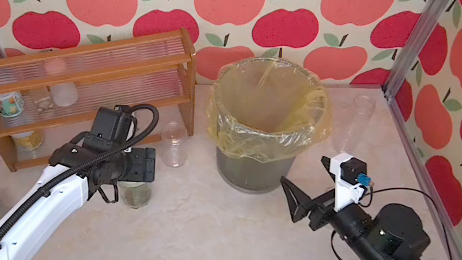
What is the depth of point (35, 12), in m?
1.080
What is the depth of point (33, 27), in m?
1.103
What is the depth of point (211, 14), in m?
1.086
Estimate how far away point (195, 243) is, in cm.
92.1
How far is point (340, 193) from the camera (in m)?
0.632
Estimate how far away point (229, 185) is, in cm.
100.7
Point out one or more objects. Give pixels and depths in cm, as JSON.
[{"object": "clear jar with mung beans", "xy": [174, 134], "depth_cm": 99.3}, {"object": "small glass jar on shelf", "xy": [45, 107], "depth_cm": 96.4}, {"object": "wooden spice rack shelf", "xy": [14, 99], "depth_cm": 93.0}, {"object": "white bottle on shelf", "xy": [64, 94], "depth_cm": 97.1}, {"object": "yellow container lower shelf", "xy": [30, 140], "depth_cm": 103.4}]
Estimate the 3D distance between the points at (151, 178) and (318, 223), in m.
0.312
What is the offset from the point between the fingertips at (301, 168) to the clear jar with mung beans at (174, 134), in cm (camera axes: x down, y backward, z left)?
-5.8, -25.8, 23.9
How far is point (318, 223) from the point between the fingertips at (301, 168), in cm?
10.7
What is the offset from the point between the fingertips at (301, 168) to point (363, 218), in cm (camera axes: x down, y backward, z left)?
6.9, 9.8, -6.9
